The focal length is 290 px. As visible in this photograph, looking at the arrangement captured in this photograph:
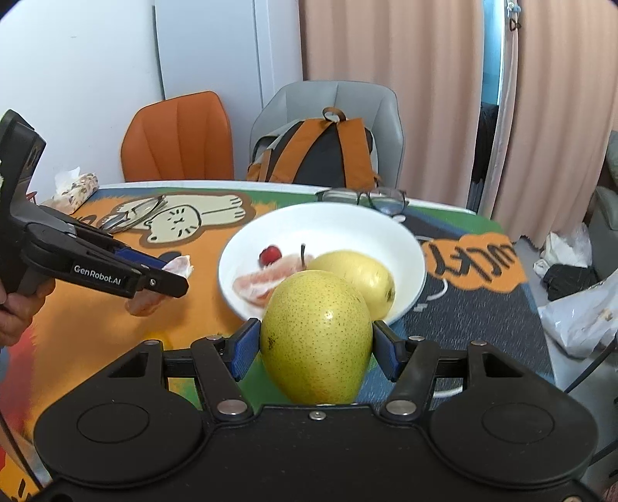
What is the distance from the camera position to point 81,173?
2.386 ft

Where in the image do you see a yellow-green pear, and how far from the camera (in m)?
(315,332), 0.113 m

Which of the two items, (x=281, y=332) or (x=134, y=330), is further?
(x=134, y=330)

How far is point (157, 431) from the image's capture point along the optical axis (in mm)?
43

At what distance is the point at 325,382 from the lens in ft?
0.354

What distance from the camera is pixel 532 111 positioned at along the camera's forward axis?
3.329 feet

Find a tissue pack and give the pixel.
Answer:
(75, 191)

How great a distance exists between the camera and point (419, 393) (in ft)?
0.199

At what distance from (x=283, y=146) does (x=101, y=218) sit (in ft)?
1.614

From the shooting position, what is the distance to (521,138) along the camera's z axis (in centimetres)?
112.4

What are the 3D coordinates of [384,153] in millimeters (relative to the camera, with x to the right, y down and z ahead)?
(175, -262, 700)

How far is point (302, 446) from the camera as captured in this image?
0.046 meters

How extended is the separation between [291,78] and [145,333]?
4.055ft

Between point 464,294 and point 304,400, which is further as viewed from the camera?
point 464,294

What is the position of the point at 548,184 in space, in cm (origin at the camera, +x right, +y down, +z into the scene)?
(131.7, -40.1, 121.2)

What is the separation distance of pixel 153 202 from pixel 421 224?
0.470 metres

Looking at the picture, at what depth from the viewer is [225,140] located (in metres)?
0.966

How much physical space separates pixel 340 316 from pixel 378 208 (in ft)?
1.060

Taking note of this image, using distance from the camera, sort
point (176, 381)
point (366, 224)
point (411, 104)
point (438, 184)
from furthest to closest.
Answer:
point (438, 184) > point (411, 104) > point (366, 224) > point (176, 381)
